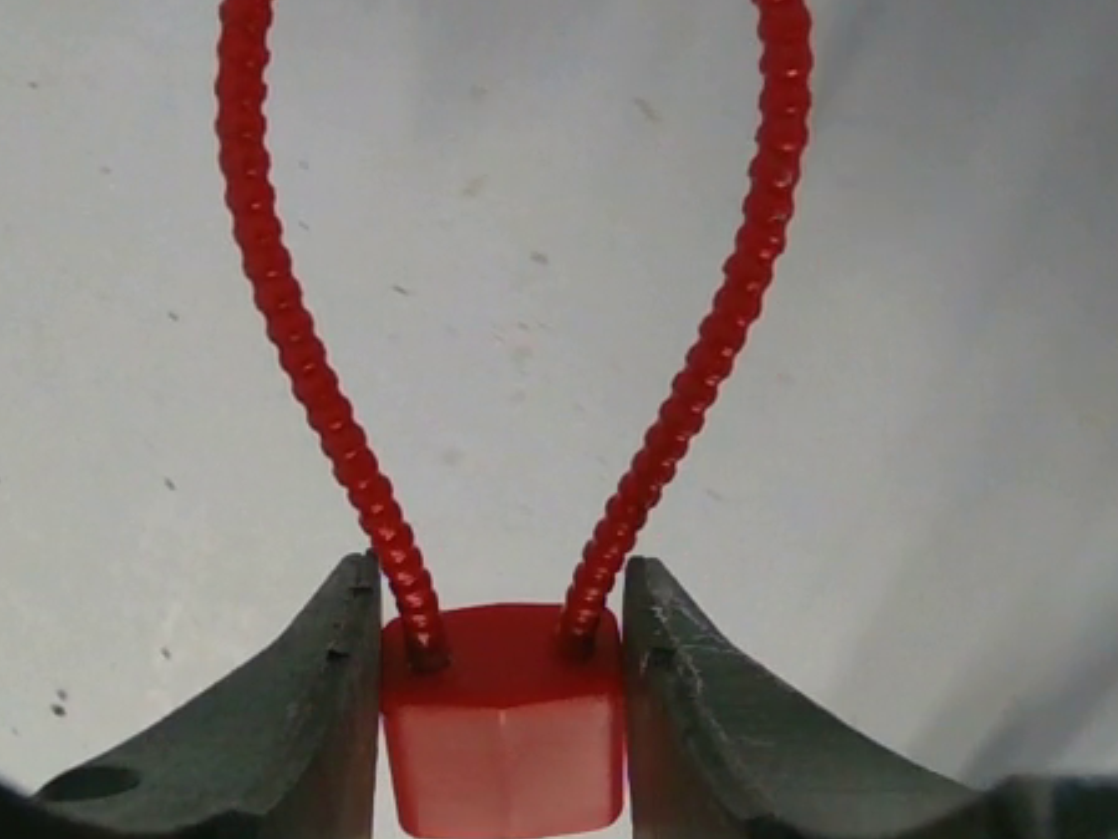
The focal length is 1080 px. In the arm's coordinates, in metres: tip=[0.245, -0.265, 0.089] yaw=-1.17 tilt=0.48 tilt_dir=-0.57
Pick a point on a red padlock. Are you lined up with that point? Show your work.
Red padlock: at (501, 725)
Where the gripper would land: (353, 332)
Offset right in the image ~ -0.007 m (measured parallel to the ground, though from here the point appears right of the landing spot)
Offset up in the image ~ -0.010 m
Image right, in the arm's axes = (cos(yaw), sin(yaw)) = (cos(-1.17), sin(-1.17)) = (0.390, -0.921)
Image up, in the arm's axes = (-sin(yaw), cos(yaw)) = (0.921, 0.390)
Move = offset right * image right + offset up * image up = -0.007 * (0.390, -0.921) + (-0.010) * (0.921, 0.390) = (-0.012, 0.003) m
Goal = tip + move = (0.245, -0.265) + (-0.012, 0.003) = (0.233, -0.262) m
Length of the move = sqrt((-0.012)**2 + 0.003**2) = 0.012 m
Lined up (within 0.02 m)? 0.012 < 0.02, so yes
